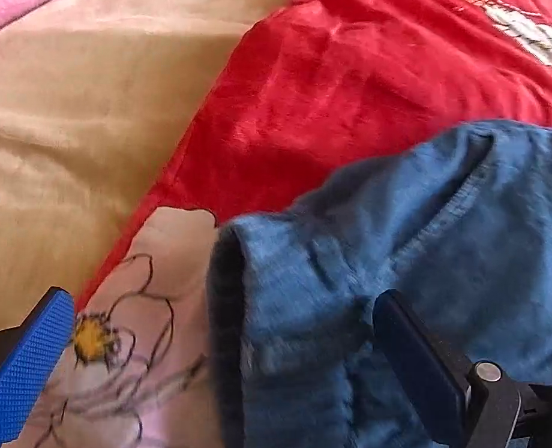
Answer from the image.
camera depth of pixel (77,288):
13.9 centimeters
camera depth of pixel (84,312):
12.3 centimeters
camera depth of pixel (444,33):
21.2 centimeters
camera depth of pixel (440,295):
12.0 centimeters
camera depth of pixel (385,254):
11.6 centimeters
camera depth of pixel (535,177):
13.9 centimeters
